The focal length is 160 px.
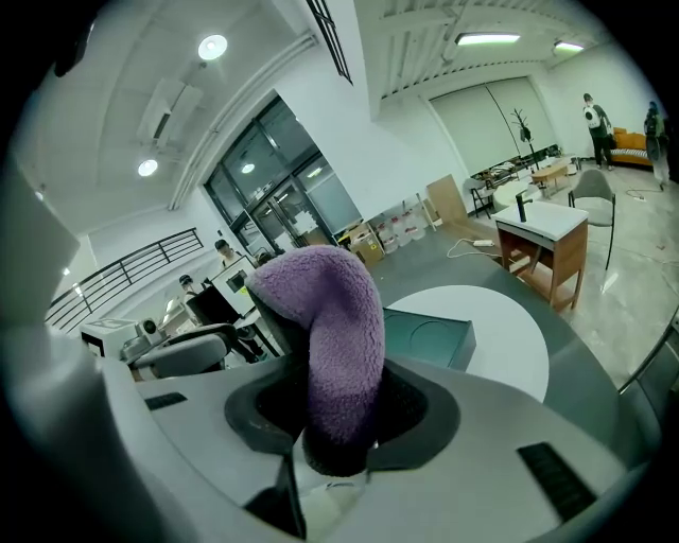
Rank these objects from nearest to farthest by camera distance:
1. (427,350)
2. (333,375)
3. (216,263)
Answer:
(333,375), (427,350), (216,263)

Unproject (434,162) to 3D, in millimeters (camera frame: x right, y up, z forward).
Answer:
(1775, 2146, 2498)

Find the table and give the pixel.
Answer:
(504,339)

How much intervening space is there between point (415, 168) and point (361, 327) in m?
3.552

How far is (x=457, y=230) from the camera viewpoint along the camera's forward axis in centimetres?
220.2

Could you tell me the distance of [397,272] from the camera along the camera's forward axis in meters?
2.150

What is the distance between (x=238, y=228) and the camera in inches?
165.56

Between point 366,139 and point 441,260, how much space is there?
8.771 ft

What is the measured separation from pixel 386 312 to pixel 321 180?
3.673m

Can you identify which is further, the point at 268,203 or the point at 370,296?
the point at 268,203

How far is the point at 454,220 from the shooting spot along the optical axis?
2772 millimetres

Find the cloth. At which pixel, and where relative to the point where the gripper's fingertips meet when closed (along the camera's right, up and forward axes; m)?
(329, 329), offset (0.000, 0.025, -0.031)

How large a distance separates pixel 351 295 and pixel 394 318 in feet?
1.166

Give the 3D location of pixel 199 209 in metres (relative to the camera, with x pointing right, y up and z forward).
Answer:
(-4.508, 1.995, 3.826)

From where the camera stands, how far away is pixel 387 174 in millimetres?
2769

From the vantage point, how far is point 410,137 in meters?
2.384

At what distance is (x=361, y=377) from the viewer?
6.8 centimetres

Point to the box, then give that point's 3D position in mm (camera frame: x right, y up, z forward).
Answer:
[430, 339], at (171, -133, 279)

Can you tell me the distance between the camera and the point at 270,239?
4161 millimetres

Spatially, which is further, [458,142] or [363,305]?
[458,142]
